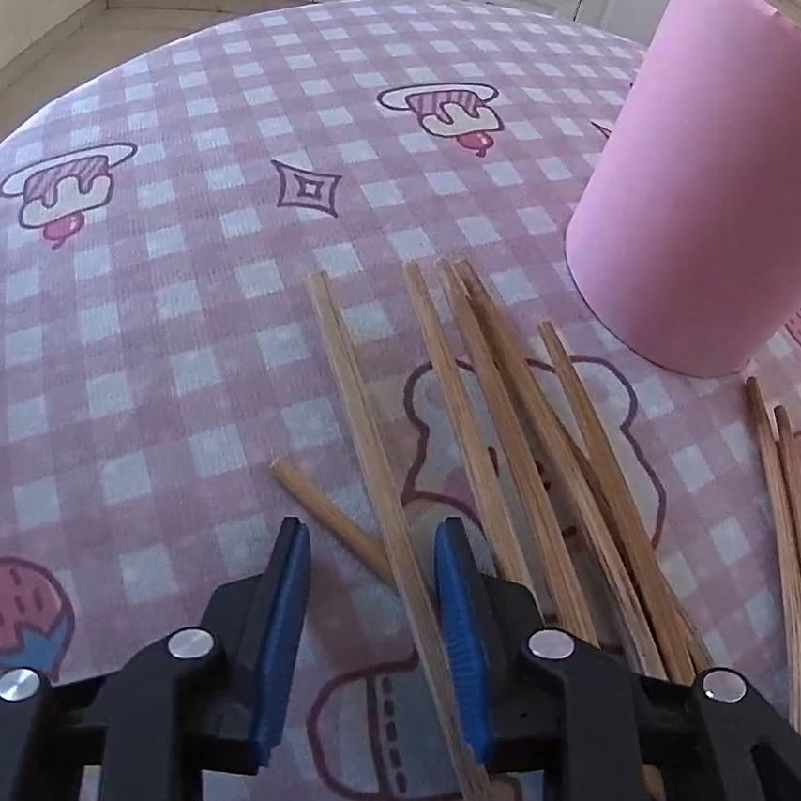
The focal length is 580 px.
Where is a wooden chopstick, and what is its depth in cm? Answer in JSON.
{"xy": [359, 543], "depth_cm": 12.7}
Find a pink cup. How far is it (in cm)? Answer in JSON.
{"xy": [761, 141], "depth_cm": 9.6}
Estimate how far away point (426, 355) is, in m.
0.154
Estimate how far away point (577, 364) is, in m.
0.159
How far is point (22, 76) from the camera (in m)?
1.361
